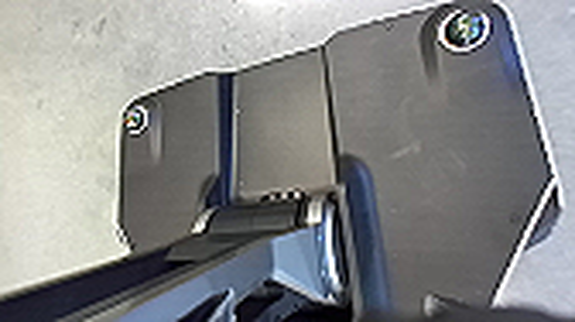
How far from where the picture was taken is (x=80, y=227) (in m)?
0.983

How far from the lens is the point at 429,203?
1.212ft

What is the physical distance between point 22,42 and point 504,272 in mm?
1539

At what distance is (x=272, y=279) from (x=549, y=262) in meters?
0.550

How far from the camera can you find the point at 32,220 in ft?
3.488

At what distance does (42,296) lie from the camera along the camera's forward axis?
185mm

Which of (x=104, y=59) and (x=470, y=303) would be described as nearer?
(x=470, y=303)

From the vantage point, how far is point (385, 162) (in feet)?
1.295

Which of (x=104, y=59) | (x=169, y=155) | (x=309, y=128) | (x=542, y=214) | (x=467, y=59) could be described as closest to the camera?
(x=542, y=214)

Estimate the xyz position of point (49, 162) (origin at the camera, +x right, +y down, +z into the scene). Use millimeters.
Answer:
(-809, 4, 1050)

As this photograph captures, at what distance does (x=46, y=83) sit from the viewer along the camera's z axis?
1.077 meters

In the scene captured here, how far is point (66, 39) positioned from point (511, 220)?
1290 mm

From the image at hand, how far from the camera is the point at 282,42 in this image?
0.761 metres

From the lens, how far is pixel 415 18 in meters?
0.409

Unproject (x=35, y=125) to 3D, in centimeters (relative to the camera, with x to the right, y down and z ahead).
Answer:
(-88.8, -13.0, 109.0)

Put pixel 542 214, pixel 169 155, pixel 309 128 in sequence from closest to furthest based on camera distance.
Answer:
pixel 542 214 → pixel 309 128 → pixel 169 155

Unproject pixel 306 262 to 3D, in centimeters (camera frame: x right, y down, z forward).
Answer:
(1.8, 9.6, 29.5)

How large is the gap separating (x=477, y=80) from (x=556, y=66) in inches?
12.11

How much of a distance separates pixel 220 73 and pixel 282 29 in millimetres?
286

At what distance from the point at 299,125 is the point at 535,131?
299 mm

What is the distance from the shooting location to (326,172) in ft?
1.483

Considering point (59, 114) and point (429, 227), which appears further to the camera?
point (59, 114)

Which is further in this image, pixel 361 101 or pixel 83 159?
pixel 83 159
